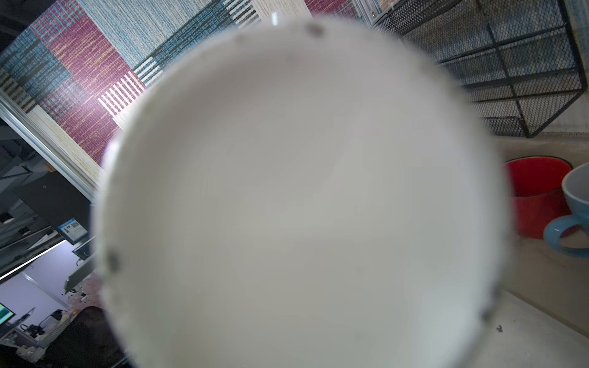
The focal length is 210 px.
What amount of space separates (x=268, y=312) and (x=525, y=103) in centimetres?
65.9

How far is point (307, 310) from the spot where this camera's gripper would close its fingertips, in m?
0.03

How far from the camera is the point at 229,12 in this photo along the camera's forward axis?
619 mm

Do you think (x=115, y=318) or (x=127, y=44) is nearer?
(x=115, y=318)

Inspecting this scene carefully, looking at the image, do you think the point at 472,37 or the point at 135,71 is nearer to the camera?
the point at 472,37

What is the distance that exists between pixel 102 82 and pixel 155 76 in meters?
0.15

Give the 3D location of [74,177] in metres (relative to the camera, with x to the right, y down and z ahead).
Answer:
(-0.673, -0.011, 0.642)

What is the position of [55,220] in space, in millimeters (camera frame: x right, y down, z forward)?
(-810, 128, 711)

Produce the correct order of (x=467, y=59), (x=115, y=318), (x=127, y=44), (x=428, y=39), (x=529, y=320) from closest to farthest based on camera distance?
(x=115, y=318), (x=529, y=320), (x=467, y=59), (x=428, y=39), (x=127, y=44)

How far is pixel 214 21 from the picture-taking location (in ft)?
2.03

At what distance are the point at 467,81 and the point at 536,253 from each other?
417 mm

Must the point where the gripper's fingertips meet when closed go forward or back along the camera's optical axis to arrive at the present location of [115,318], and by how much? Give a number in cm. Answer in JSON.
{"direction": "back", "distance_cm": 3.5}

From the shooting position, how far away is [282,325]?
2.66 inches

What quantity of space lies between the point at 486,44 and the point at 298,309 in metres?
0.65

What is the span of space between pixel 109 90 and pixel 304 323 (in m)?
0.83

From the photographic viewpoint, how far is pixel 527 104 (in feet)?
1.43

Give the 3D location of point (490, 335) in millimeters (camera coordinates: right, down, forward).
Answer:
(254, 184, 263)

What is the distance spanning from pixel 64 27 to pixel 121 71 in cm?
15.7

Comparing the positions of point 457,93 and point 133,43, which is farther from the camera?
point 133,43

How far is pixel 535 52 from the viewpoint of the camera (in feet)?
1.28

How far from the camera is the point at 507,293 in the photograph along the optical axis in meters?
0.28

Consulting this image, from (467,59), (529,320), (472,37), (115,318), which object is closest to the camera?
(115,318)

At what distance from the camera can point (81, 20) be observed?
570mm

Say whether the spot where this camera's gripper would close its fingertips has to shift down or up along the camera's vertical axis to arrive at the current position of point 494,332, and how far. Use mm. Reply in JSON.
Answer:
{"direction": "down", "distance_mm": 130}

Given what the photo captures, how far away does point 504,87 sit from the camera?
0.46 meters

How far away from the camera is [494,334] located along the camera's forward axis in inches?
10.28

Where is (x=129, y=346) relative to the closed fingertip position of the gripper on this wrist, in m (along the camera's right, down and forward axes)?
(-0.044, -0.007, -0.037)
